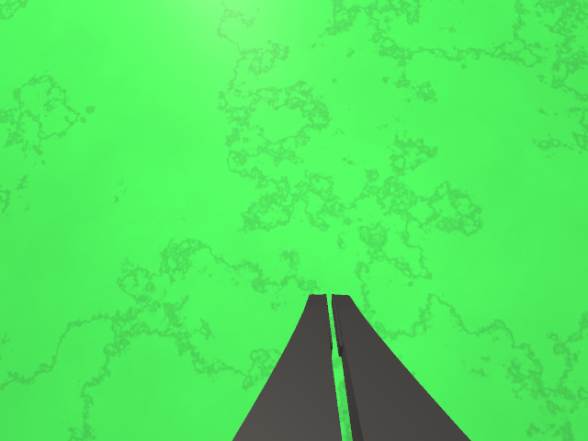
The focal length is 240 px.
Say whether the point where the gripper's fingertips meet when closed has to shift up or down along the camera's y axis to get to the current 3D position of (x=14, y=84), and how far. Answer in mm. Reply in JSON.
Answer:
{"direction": "up", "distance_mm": 109}

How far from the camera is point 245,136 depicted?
0.12m

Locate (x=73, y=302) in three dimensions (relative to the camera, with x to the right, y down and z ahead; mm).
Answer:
(-111, 41, 119)

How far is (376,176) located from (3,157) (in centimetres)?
20.3

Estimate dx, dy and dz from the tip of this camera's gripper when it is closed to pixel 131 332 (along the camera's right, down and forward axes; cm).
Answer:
(-9.3, 2.4, 2.3)

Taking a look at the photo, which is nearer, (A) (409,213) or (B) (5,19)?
(A) (409,213)

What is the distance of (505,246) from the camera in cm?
10.6

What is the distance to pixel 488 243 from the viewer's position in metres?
0.11

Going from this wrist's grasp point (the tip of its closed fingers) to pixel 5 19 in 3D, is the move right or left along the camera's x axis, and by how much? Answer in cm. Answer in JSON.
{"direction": "left", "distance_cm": 18.8}

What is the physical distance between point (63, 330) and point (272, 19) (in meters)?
0.19

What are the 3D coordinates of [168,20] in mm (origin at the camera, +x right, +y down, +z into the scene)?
(-71, -113, 133)

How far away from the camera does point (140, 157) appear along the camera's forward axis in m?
0.12

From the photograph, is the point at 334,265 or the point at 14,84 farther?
the point at 14,84

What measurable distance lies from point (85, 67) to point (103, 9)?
0.121ft

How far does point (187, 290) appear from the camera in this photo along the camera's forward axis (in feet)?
0.38

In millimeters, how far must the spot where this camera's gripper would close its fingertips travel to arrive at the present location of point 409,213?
56

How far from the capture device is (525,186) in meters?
0.11

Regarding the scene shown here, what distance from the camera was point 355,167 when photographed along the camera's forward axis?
4.54 inches

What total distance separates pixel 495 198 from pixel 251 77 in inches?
5.27

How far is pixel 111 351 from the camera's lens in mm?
115

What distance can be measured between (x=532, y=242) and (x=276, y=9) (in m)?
0.17

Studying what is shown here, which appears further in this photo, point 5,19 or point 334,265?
point 5,19

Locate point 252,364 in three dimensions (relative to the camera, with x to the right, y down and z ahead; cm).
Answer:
(-1.9, 6.6, 10.9)

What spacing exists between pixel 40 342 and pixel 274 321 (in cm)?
11.8

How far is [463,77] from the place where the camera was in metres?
0.12
